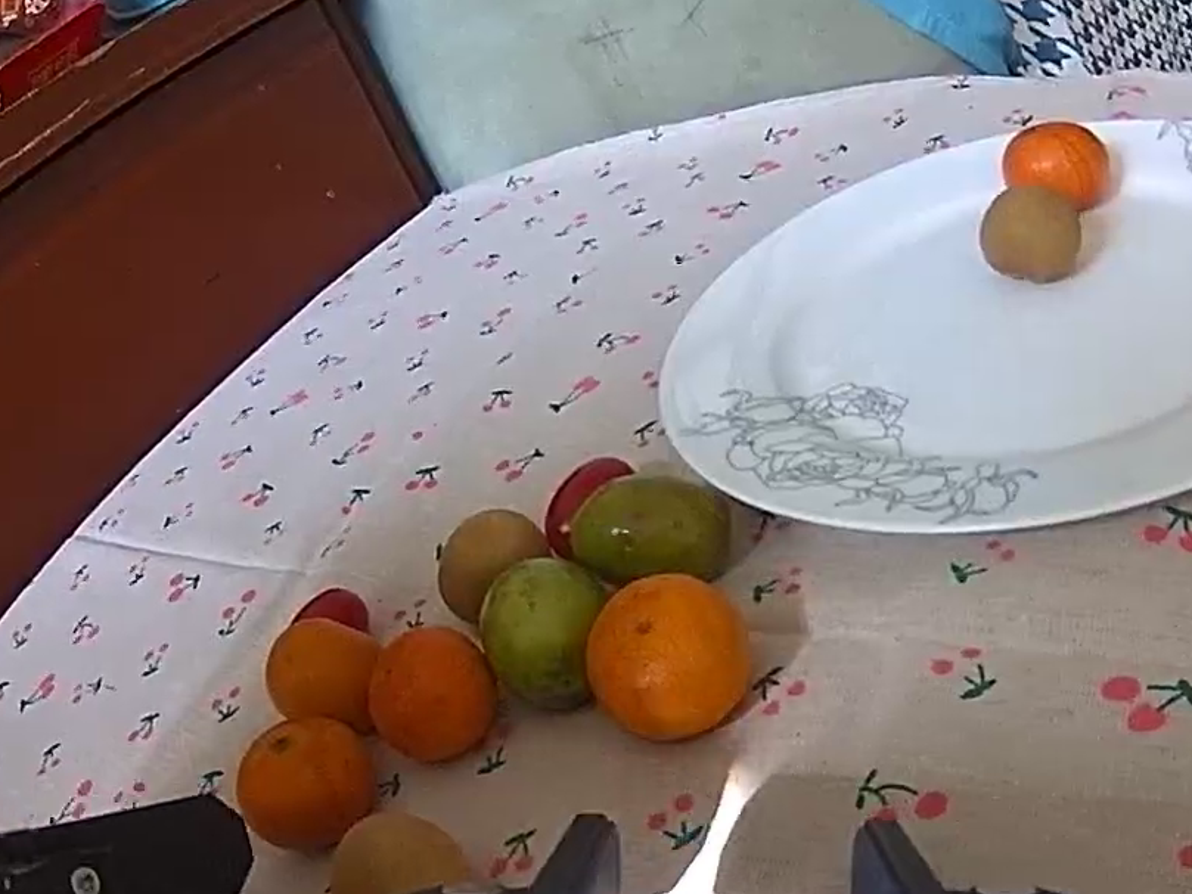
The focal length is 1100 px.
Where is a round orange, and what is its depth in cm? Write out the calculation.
Position in the image: (432, 682)
Opposite edges: (401, 635), (460, 754)
Size in pixels = sqrt((460 - 401)^2 + (754 - 635)^2) = 133 px
True size: about 2.9 cm
Depth = focal length * true size / size in pixels = 1100 * 2.9 / 133 = 24.0 cm
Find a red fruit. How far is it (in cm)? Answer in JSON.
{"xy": [556, 515], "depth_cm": 26.8}
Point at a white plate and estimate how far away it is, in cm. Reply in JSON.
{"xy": [859, 375], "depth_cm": 28.3}
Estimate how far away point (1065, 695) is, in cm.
18.9
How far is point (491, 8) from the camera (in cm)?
48.5
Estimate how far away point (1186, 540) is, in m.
0.205
